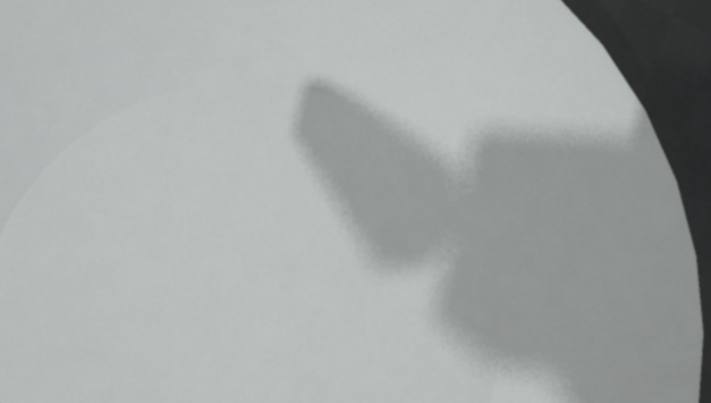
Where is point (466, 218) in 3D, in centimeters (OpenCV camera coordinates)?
(3.0, 0.5, 23.0)

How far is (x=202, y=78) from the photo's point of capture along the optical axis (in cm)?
22.0

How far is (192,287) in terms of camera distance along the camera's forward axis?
0.219 m

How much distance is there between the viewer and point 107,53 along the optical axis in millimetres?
212

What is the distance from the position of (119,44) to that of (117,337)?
0.072 metres

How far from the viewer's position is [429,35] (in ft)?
0.725

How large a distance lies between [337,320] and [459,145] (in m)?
0.056

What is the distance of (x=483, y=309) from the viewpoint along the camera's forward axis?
0.231 m

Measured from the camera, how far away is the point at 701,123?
0.246 metres

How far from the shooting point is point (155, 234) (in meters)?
0.217

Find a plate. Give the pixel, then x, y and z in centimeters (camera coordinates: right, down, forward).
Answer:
(277,217), at (-2.0, 0.4, 22.2)

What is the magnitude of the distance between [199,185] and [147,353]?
44mm

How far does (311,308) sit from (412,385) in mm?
34

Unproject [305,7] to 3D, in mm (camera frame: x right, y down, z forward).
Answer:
(-13, -49, 218)

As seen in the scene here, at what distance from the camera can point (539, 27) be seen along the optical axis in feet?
0.718
